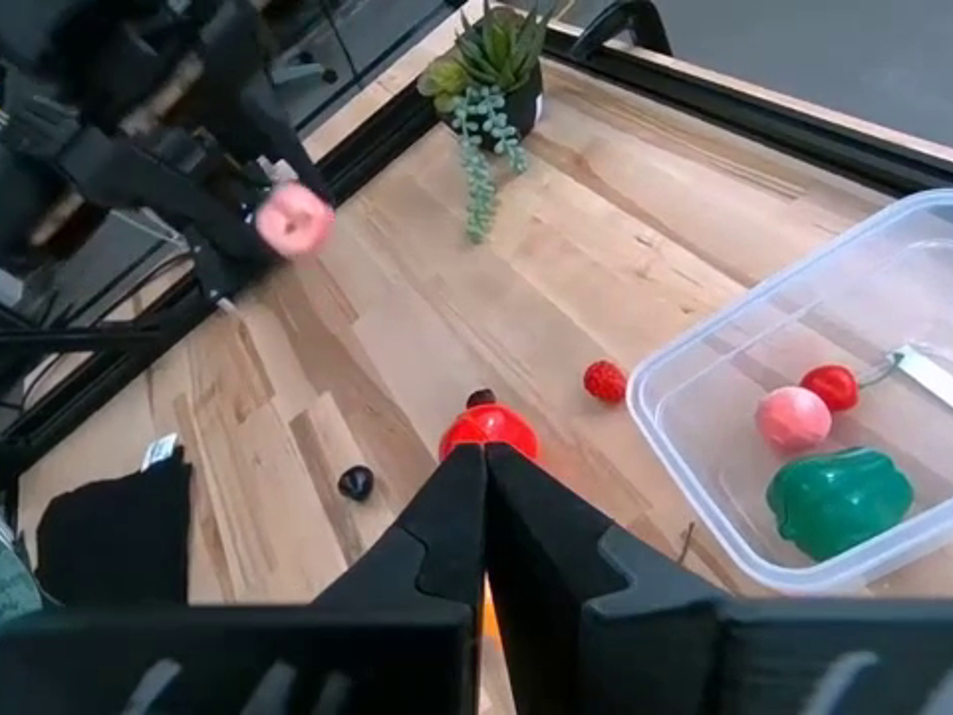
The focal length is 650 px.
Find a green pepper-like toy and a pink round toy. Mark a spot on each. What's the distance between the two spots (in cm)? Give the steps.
Green pepper-like toy: at (840, 495), depth ~ 27.4 cm
Pink round toy: at (793, 416), depth ~ 31.4 cm
Difference across the image ~ 3.0 cm
Depth difference = 31.4 - 27.4 = 4.0 cm
Straight-line distance = sqrt(difference across the image**2 + depth difference**2) = sqrt(3.0**2 + 4.0**2) = 5.0 cm
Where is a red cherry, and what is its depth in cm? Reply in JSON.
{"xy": [832, 380], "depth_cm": 32.4}
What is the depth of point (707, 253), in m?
0.432
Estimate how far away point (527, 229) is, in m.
0.534
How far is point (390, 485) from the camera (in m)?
0.455
